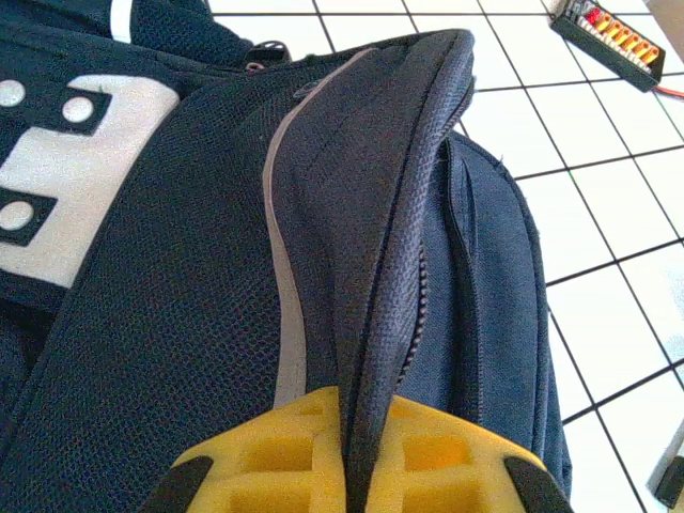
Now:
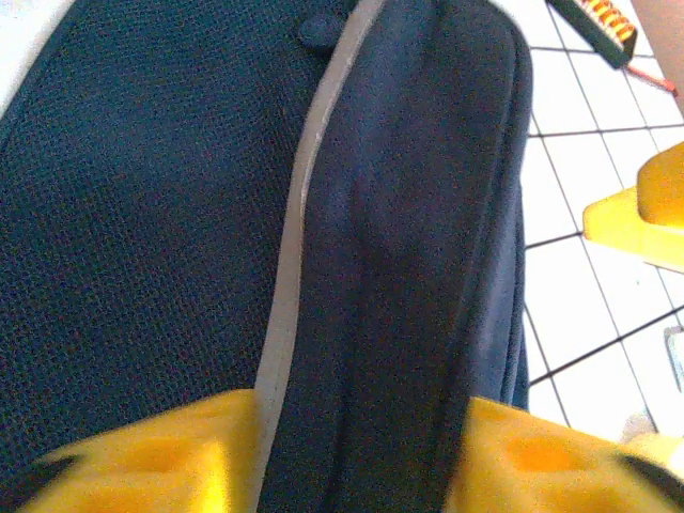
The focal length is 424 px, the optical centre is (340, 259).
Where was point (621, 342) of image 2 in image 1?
[673, 369]
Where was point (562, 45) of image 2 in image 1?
[584, 77]
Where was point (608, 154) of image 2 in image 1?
[644, 178]
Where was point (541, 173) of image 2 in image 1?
[571, 209]
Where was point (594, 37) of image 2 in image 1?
[618, 65]
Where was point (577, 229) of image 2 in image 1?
[614, 257]
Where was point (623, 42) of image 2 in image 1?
[649, 65]
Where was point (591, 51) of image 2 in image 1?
[616, 78]
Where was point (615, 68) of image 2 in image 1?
[643, 91]
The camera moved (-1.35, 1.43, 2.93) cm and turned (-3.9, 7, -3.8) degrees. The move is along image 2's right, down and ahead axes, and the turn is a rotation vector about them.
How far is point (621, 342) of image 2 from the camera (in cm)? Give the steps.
Match in image 1: (673, 369)
Lens distortion: small
Without the rotation = (673, 369) rotated by (3.9, -7, 3.8) degrees = (586, 349)
Parallax in x = 586 - 621 = -35 px
Pixels from centre = 586 - 340 = 246 px
Depth = (focal length * move right - pixels from centre * move ahead) / parallax = (424 * (-1.35) - 246 * 2.93) / (-35) = (-572.4 - 720.78) / (-35) = -1293.18 / (-35) = 36.9 cm
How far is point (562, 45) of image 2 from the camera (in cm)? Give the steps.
Match in image 1: (584, 77)
Lens distortion: small
Without the rotation = (584, 77) rotated by (3.9, -7, 3.8) degrees = (537, 69)
Parallax in x = 537 - 562 = -25 px
Pixels from centre = 537 - 340 = 197 px
Depth = (focal length * move right - pixels from centre * move ahead) / parallax = (424 * (-1.35) - 197 * 2.93) / (-25) = (-572.4 - 577.21) / (-25) = -1149.61 / (-25) = 46.0 cm
